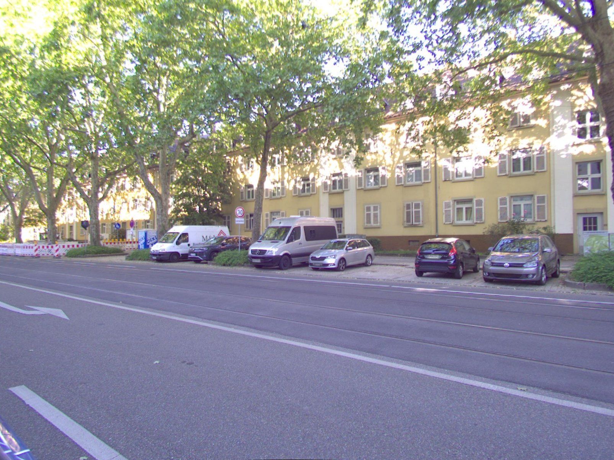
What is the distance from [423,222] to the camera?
27949 mm

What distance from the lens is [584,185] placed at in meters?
27.6

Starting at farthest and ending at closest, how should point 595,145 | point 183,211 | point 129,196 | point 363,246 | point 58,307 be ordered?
point 129,196 > point 183,211 > point 595,145 > point 363,246 > point 58,307

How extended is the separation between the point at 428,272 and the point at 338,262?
408 cm

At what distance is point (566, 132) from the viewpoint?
22.8 m

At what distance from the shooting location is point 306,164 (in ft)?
112

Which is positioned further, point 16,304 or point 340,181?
point 340,181

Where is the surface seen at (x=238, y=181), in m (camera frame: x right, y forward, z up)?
(-7.07, 39.56, 4.93)

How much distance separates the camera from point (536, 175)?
23832 mm

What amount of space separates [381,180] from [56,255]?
92.3 ft

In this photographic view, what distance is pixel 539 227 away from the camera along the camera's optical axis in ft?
77.7

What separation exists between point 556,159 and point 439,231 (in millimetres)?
8003

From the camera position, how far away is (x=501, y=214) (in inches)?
980

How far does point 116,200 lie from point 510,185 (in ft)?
164

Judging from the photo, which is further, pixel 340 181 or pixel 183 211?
pixel 183 211

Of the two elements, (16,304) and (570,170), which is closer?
(16,304)

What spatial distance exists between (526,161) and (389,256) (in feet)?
33.8

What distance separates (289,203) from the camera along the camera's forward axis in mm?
35429

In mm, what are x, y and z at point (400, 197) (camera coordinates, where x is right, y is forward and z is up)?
(7025, 29000, 2330)

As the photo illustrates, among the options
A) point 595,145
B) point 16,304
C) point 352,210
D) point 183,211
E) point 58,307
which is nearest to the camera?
point 58,307

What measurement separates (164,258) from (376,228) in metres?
15.8

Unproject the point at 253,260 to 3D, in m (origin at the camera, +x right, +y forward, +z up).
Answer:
(-2.59, 18.45, -1.43)

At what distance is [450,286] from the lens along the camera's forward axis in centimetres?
1241
